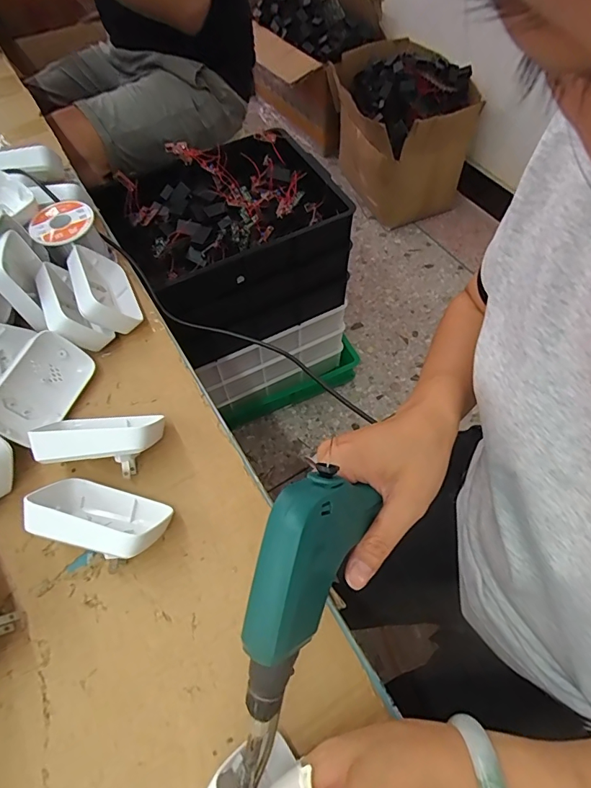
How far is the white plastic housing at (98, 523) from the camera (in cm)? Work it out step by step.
Opposite edges: (24, 497), (159, 538)
Real span ≈ 10.5 cm
Span in pixels = √((159 − 24)² + (538 − 497)²) = 141 px
Focal length ≈ 440 px
Depth = focal length × real span / span in pixels = 440 × 10.5 / 141 = 32.8 cm
